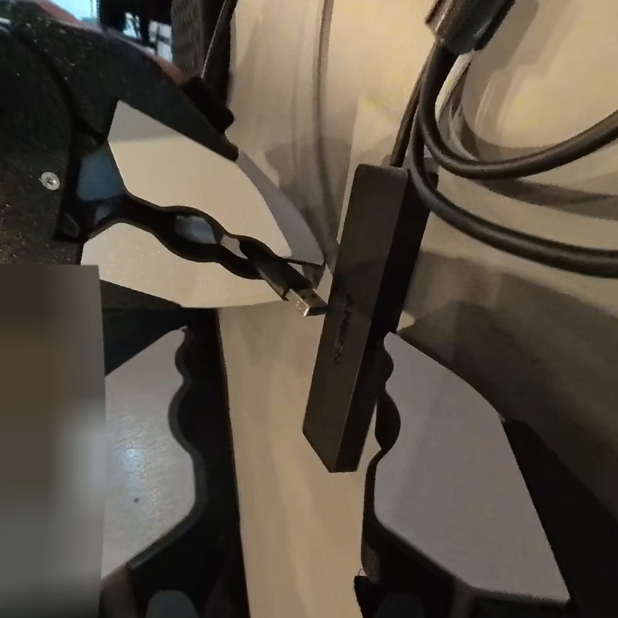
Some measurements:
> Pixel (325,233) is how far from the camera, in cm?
19.6
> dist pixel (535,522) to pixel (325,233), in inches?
5.8
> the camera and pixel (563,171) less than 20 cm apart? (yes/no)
yes
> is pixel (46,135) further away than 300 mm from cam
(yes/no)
no
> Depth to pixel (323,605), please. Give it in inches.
7.2
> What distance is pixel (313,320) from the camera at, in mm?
204
